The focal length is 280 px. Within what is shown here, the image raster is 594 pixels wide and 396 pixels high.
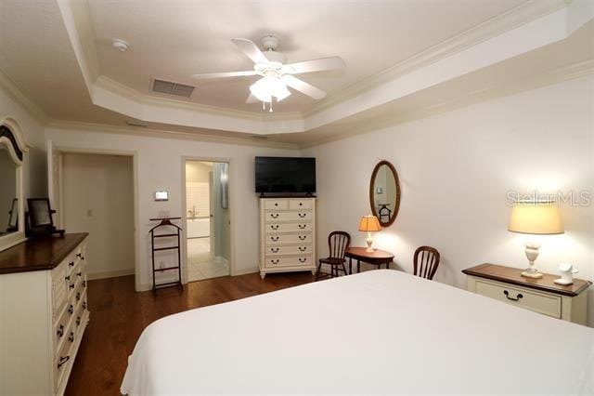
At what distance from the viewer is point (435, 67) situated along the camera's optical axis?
2498 millimetres

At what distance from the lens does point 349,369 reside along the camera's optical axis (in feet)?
3.61

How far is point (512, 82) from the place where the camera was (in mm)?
2461

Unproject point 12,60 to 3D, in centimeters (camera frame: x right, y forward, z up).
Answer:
(-198, 196, 95)

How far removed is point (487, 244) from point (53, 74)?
403 centimetres

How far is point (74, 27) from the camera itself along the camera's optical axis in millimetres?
1826

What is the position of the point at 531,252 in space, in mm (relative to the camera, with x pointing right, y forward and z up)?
(1861, 2240, -431)

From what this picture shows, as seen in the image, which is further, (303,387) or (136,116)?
(136,116)

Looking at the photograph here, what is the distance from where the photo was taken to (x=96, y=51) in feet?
7.69

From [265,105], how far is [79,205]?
344cm

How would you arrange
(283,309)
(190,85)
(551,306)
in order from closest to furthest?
(283,309) < (551,306) < (190,85)

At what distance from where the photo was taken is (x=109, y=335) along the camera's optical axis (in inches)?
112

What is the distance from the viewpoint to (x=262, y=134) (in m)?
4.38

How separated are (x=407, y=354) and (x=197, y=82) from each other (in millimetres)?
3088

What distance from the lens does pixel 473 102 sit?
9.12 ft

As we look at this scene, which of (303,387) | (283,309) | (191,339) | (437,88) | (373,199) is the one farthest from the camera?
(373,199)

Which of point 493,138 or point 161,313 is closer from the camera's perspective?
point 493,138

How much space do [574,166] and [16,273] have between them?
12.8 feet

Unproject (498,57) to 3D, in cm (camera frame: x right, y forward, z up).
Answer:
(149, 208, 104)

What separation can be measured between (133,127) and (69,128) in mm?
729

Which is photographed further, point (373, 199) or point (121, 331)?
point (373, 199)

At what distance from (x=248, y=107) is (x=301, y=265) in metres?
2.62

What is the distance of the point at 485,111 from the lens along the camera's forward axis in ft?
8.85
